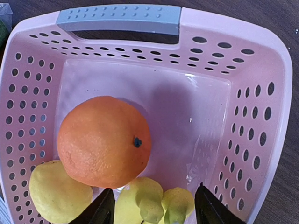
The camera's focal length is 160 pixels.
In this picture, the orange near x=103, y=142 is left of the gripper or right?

Left for the orange near x=103, y=142.

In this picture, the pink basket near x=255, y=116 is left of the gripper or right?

Right for the pink basket near x=255, y=116.

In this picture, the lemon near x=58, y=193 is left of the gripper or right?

Left for the lemon near x=58, y=193.

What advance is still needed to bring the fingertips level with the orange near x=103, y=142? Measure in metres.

Looks like 0.014 metres.

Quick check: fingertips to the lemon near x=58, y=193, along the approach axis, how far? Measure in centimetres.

I'd say 1.1 centimetres.

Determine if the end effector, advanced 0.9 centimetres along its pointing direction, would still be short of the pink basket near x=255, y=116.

yes

